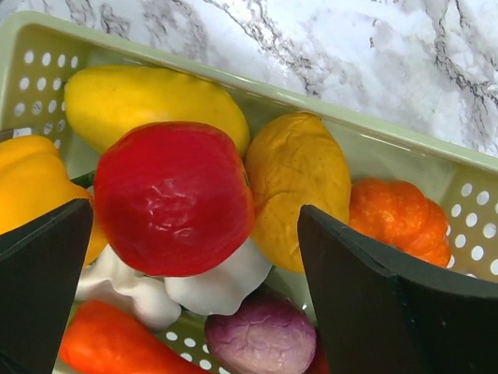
Could you say whether the carrot at column 120, row 351 or the food at column 298, row 187 is closer to the end effector tips? Reply in plain English. -> Nearer: the food
Along the approach vector, what's the offset from the TCP to the pumpkin at column 395, row 210? Reply in plain English. -> Approximately 33 millimetres.
lateral offset of the pumpkin at column 395, row 210 from the gripper fingers? Reply in plain English. -> Close to 114 millimetres right.
